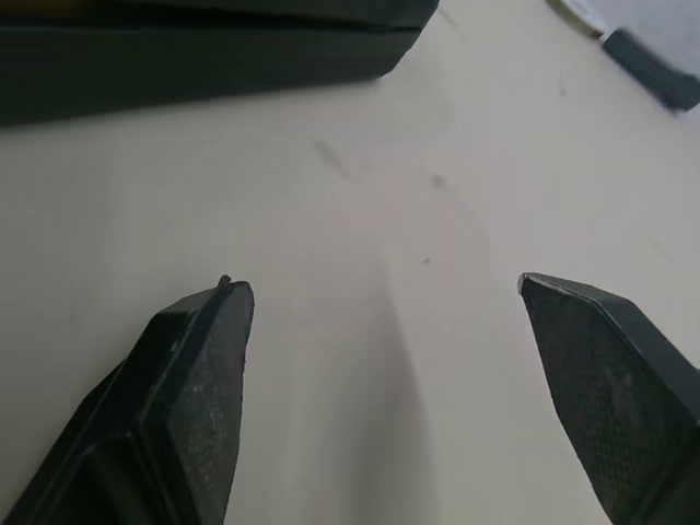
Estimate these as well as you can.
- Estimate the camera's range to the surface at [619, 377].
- approximately 6 centimeters
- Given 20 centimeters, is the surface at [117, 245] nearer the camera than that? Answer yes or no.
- yes
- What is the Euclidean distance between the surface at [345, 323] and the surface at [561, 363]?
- approximately 6 centimeters
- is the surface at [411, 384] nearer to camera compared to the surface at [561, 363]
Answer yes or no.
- no
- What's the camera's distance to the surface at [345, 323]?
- approximately 12 centimeters
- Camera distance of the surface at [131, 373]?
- approximately 6 centimeters
